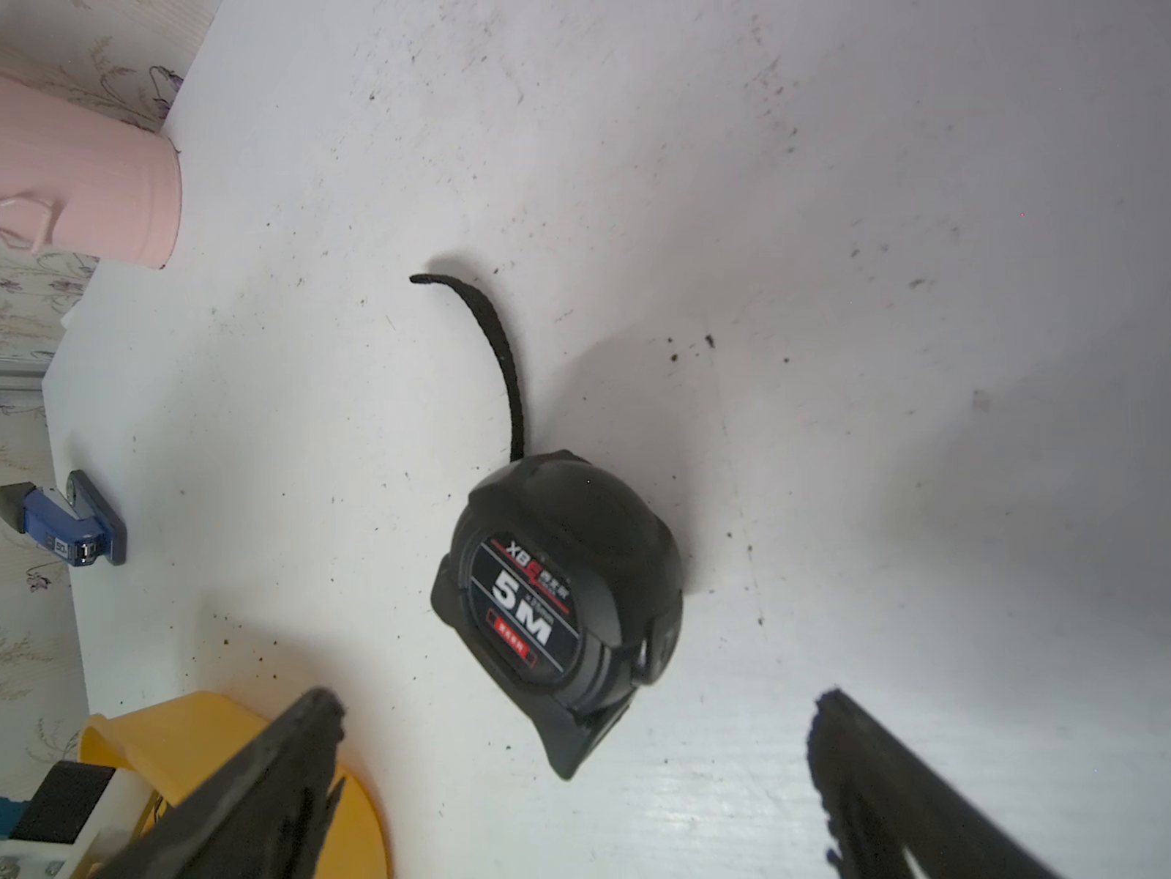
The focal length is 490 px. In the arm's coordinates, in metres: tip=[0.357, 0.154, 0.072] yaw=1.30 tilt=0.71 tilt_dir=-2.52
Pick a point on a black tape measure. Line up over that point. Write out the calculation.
Black tape measure: at (557, 587)
Spot straight below the gripper: (637, 652)
Error right in the image ~ -0.019 m
Error up in the image ~ 0.013 m
Image right, in the arm's axes = (cos(yaw), sin(yaw)) = (cos(1.30), sin(1.30)) = (0.267, 0.964)
Image up, in the arm's axes = (-sin(yaw), cos(yaw)) = (-0.964, 0.267)
Move = error right * image right + error up * image up = -0.019 * (0.267, 0.964) + 0.013 * (-0.964, 0.267) = (-0.018, -0.015) m
Goal = tip + move = (0.357, 0.154) + (-0.018, -0.015) = (0.339, 0.139) m
Length of the move = sqrt((-0.018)**2 + (-0.015)**2) = 0.023 m
Already lined up (within 0.02 m)? 0.023 >= 0.02, so no
